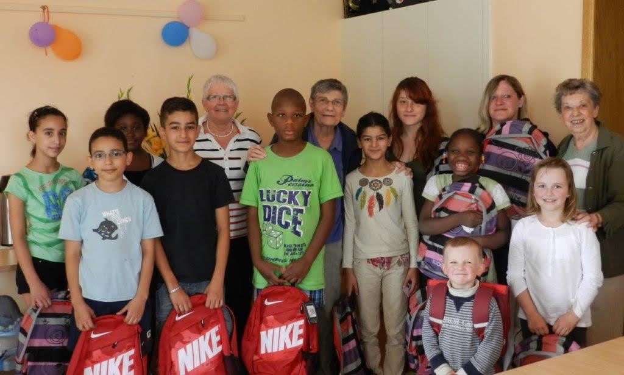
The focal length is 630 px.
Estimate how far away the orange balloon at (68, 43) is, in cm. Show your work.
Edge pixels: (65, 28), (65, 60)
Physical size ≈ 19.3 cm
Apparent size = 60 - 28 = 32 px
Distance from the camera = focal length × physical size / apparent size = 630 × 19.3 / 32 = 380.0 cm
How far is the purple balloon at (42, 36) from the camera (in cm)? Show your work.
Edge pixels: (28, 34), (55, 34)
Physical size ≈ 15.4 cm
Apparent size = 55 - 28 = 27 px
Distance from the camera = focal length × physical size / apparent size = 630 × 15.4 / 27 = 359.3 cm
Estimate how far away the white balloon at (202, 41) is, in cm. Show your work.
Edge pixels: (200, 29), (200, 58)
Physical size ≈ 19.1 cm
Apparent size = 58 - 29 = 29 px
Distance from the camera = focal length × physical size / apparent size = 630 × 19.1 / 29 = 414.9 cm
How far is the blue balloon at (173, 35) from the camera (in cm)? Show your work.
Edge pixels: (160, 33), (189, 33)
Physical size ≈ 18.3 cm
Apparent size = 189 - 160 = 29 px
Distance from the camera = focal length × physical size / apparent size = 630 × 18.3 / 29 = 397.6 cm
